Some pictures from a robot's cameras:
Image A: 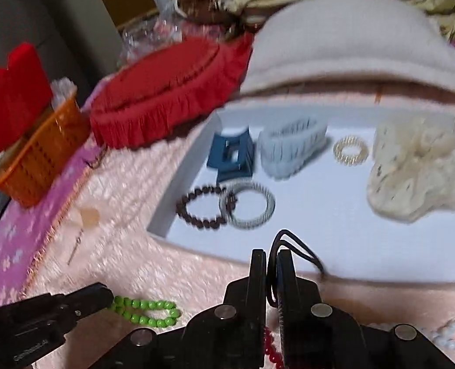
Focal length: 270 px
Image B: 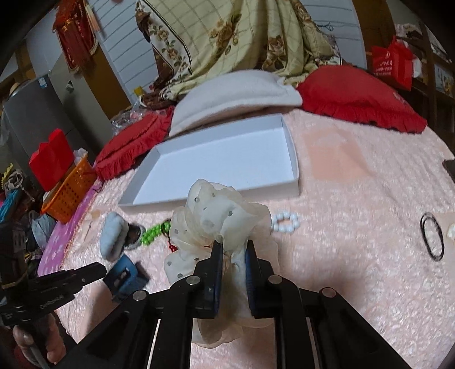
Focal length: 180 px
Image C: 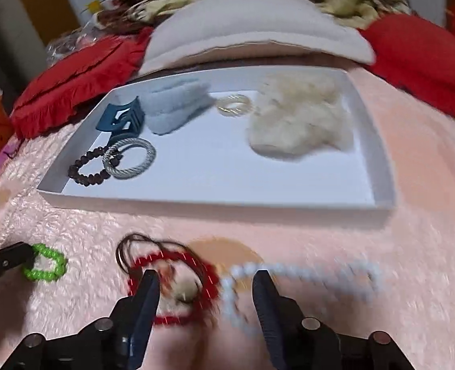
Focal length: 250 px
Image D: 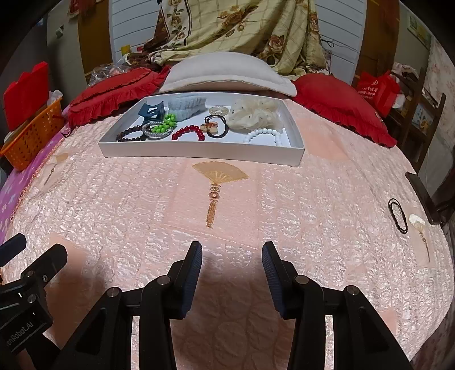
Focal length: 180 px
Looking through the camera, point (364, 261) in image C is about 14.7 cm away.
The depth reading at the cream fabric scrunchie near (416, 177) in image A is 20.0 cm.
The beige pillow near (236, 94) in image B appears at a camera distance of 38.3 cm.
